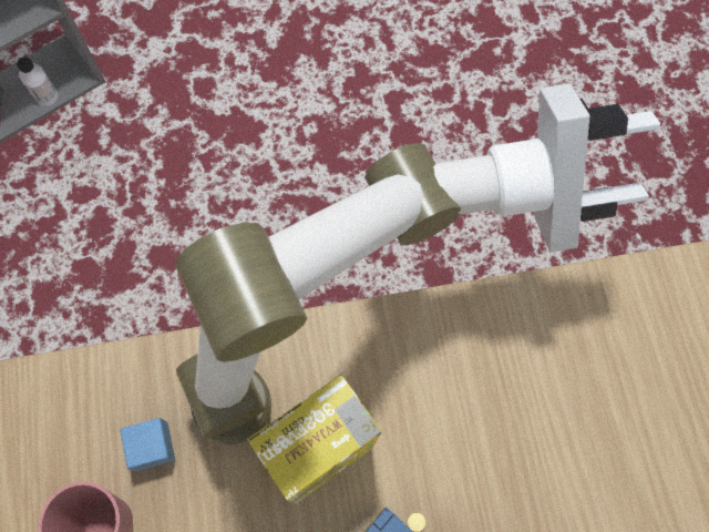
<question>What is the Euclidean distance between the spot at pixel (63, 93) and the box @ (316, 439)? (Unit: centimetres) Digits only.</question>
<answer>136</answer>
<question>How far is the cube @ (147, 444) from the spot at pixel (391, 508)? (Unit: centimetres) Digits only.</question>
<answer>25</answer>
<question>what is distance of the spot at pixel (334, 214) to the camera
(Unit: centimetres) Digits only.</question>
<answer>54</answer>
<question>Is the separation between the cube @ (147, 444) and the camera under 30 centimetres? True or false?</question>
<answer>False.</answer>
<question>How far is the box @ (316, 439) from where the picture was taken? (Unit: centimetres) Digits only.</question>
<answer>63</answer>
